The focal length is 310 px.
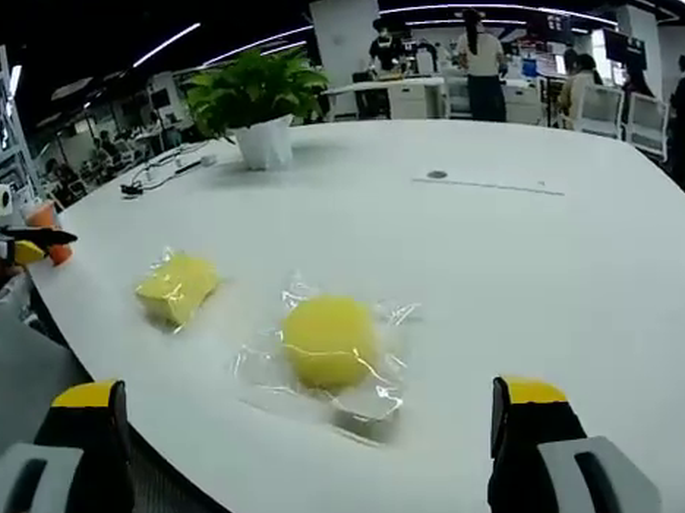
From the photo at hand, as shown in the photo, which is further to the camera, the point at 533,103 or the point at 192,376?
the point at 533,103

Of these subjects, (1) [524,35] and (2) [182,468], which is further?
(1) [524,35]

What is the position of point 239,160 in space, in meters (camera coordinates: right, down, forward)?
(-0.335, -0.320, 0.939)

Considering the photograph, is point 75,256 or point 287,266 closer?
point 287,266

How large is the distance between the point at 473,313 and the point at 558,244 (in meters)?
0.184

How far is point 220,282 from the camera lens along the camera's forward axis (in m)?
0.385

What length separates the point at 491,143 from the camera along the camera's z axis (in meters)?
0.707

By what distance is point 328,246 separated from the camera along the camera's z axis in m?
0.419

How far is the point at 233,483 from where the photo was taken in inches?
6.72

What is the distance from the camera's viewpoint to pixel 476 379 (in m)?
0.221

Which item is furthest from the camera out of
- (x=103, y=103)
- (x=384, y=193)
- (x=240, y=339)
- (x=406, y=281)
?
(x=103, y=103)

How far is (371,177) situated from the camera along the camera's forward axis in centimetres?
60.5

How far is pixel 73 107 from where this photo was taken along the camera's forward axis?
3723mm

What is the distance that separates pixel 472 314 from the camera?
0.279 metres

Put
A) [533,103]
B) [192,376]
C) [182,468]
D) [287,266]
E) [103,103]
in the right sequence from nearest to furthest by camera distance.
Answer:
[182,468] → [192,376] → [287,266] → [533,103] → [103,103]

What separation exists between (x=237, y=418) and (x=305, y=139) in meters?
0.953

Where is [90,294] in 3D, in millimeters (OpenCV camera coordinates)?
(-440, 71, 406)

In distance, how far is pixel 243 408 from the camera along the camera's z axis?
8.99 inches

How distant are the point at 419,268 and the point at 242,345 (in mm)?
213

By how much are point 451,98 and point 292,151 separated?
2588 mm

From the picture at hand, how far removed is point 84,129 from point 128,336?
6.571 meters

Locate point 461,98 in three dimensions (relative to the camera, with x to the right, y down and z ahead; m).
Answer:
(1.248, -1.576, 2.666)

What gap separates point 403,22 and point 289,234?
6484mm
